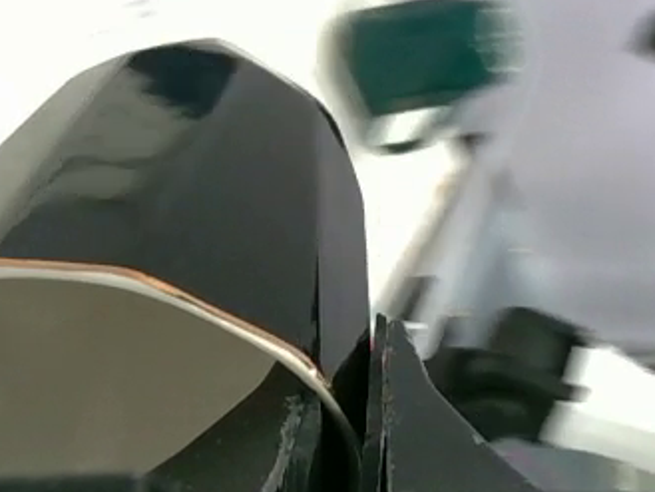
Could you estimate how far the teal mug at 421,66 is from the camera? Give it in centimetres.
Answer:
About 55.2 centimetres.
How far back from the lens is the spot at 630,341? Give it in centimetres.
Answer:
About 88.0 centimetres.
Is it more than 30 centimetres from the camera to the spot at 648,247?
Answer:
Yes.
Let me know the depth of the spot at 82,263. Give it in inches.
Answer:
About 3.7 inches.
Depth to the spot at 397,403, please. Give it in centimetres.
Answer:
About 9.0 centimetres.
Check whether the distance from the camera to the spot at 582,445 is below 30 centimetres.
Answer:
No.
